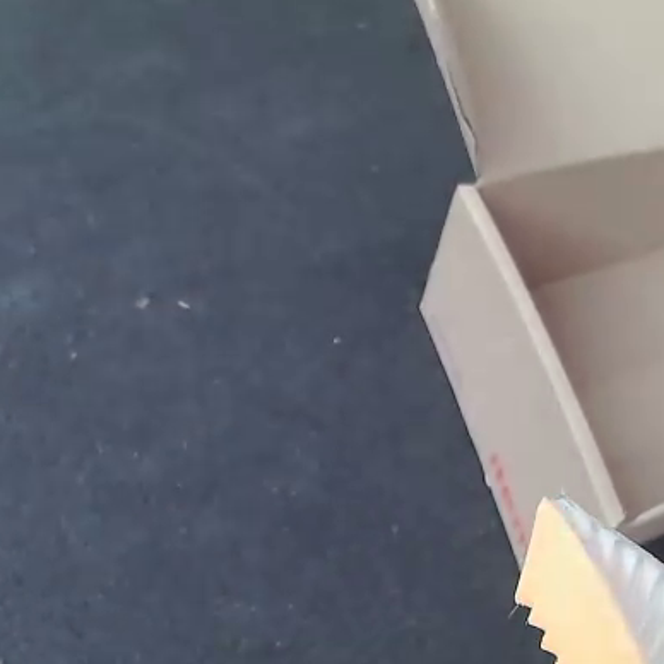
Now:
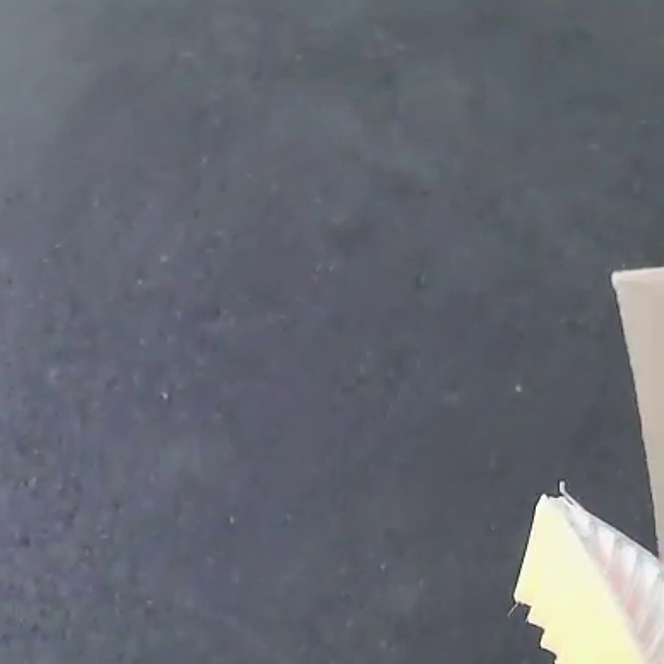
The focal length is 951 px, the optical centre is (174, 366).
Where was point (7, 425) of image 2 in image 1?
[30, 54]
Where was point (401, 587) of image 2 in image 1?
[294, 121]
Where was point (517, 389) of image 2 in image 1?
[362, 26]
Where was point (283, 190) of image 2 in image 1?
out of view
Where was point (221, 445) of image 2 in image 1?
[172, 54]
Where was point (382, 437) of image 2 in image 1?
[274, 47]
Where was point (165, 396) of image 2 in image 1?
[133, 32]
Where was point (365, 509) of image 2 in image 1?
[266, 82]
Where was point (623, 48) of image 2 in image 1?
out of view
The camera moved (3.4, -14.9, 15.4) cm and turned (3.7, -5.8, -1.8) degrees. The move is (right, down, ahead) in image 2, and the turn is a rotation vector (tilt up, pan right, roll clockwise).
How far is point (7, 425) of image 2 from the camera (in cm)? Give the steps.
In image 1: (30, 54)
Lens distortion: too large to triangulate
Depth by eye ≈ 31.2 cm
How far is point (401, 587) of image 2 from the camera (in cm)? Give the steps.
In image 1: (294, 121)
Lens distortion: too large to triangulate
Depth by eye ≈ 26.8 cm
